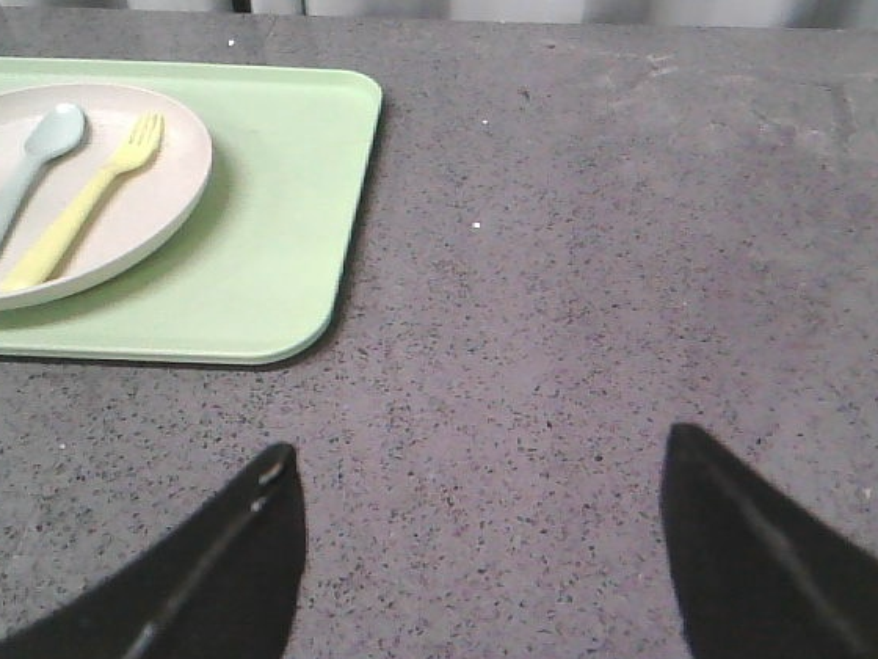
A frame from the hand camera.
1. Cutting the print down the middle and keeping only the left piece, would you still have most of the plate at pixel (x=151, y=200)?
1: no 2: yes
2: yes
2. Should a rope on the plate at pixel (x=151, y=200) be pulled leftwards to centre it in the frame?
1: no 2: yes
1: no
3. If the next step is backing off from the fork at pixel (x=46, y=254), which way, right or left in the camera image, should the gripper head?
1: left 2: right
2: right
